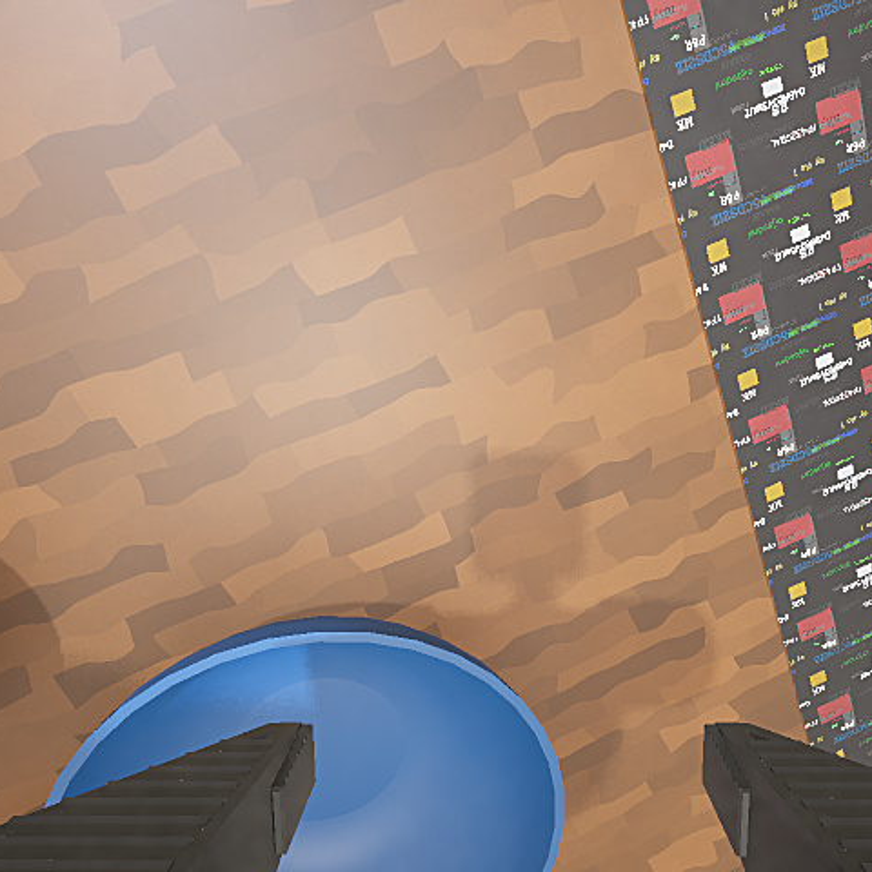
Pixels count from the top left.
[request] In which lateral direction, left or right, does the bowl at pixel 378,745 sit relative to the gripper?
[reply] Left!
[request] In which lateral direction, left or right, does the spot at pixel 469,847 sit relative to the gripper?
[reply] Left!
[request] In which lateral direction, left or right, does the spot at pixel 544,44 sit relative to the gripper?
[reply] Right!
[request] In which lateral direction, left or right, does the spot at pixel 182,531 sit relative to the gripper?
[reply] Left!
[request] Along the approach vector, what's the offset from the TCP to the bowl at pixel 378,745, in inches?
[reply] 5.5 in more.
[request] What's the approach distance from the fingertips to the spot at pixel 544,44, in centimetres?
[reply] The spot at pixel 544,44 is 12.2 cm ahead.
